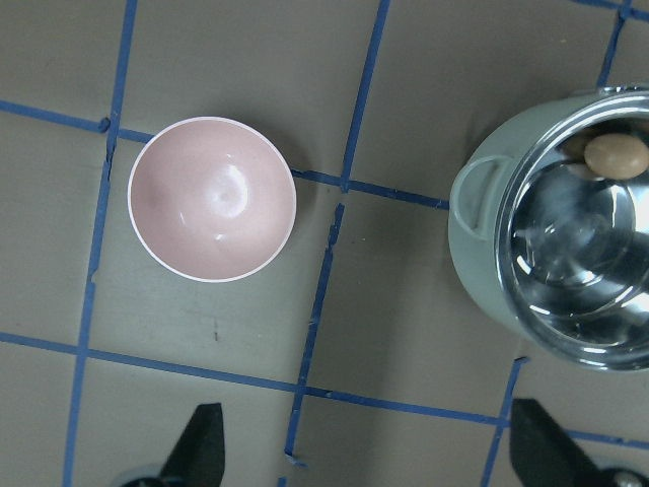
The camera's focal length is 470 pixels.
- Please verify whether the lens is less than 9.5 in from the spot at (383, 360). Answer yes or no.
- No.
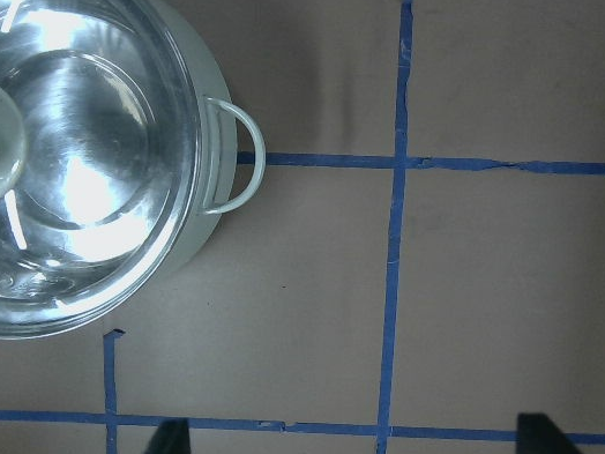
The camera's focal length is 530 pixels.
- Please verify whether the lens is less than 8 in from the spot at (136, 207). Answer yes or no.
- No.
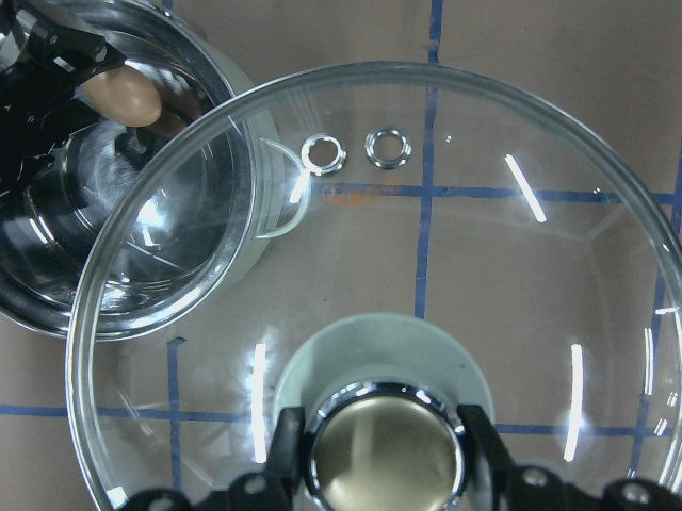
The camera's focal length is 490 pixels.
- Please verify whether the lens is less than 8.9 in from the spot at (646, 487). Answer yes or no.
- Yes.
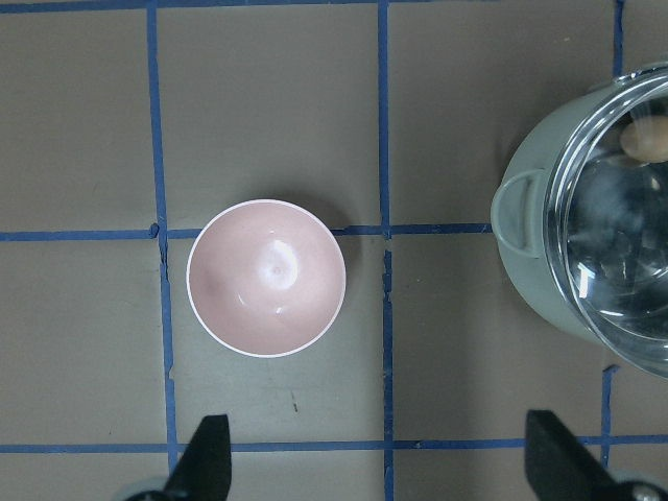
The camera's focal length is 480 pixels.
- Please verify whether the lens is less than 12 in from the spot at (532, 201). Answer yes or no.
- No.
